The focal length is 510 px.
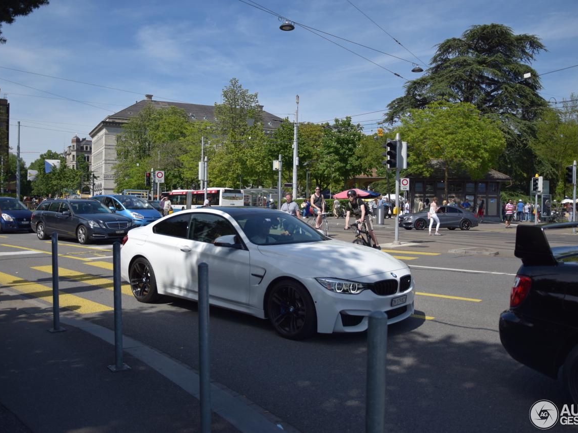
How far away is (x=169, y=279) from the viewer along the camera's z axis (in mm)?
6883

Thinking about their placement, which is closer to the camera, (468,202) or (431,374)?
(431,374)

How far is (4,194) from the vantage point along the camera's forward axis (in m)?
49.5

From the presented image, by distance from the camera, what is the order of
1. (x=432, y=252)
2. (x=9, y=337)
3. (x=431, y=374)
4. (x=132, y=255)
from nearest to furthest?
(x=431, y=374), (x=9, y=337), (x=132, y=255), (x=432, y=252)

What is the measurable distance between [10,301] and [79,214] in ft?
33.4

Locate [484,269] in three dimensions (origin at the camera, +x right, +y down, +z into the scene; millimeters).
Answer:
(4283, 1160, 11227)

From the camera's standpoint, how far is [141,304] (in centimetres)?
734

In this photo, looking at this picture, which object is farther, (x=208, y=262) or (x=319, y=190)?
(x=319, y=190)

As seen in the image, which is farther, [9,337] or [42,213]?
[42,213]

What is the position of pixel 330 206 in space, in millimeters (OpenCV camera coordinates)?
(3708, -908, 45332)

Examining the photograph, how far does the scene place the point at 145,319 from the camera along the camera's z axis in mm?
6461

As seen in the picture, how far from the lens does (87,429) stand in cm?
331

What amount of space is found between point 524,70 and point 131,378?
49.5 metres

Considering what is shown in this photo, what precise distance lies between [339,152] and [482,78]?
16.4 m

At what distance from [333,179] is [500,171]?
17.6 m

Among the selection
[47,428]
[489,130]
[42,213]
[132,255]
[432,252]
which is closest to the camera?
[47,428]

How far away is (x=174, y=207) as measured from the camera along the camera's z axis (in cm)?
4801

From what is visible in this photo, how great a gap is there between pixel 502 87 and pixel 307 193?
25.2 meters

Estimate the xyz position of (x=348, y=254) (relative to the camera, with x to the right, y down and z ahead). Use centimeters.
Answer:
(68, 43, 586)

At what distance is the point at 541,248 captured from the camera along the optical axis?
3.78 m

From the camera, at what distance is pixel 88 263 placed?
39.1 feet

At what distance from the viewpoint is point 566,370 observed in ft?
11.4

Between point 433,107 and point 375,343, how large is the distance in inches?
1584
